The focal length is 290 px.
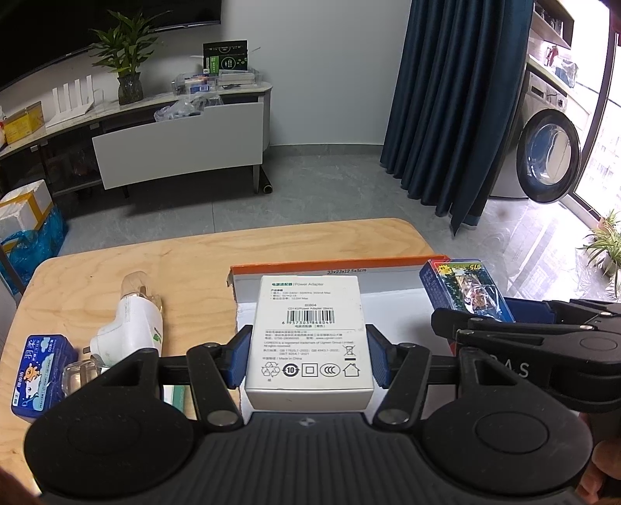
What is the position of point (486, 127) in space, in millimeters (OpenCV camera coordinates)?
(562, -444, 719)

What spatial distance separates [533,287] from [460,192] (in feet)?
1.621

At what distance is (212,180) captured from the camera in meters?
1.102

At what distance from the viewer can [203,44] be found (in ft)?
2.590

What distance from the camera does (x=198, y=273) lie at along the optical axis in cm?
27.6

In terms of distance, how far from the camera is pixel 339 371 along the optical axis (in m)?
0.111

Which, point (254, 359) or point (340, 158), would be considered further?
point (340, 158)

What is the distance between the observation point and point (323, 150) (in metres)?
1.336

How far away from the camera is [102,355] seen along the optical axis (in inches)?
6.49

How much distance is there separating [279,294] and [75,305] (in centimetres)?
24.5

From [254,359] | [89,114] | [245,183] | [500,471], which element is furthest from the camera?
[245,183]

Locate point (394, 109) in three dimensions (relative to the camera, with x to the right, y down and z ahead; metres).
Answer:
(0.380, -0.704, 1.122)

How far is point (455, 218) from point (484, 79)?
518 millimetres

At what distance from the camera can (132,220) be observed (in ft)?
2.919

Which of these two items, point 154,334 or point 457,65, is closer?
point 154,334

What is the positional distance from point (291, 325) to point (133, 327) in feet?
0.409

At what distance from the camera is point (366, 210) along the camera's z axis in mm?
1046

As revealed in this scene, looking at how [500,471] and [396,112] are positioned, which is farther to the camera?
[396,112]

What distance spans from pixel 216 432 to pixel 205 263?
24.9 centimetres

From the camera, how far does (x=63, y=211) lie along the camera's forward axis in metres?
0.822

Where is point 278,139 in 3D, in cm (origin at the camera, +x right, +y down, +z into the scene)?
(-14.4, -58.2, 123.6)

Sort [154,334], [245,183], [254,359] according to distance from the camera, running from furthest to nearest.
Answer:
[245,183] → [154,334] → [254,359]

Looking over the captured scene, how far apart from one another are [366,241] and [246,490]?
0.316 m
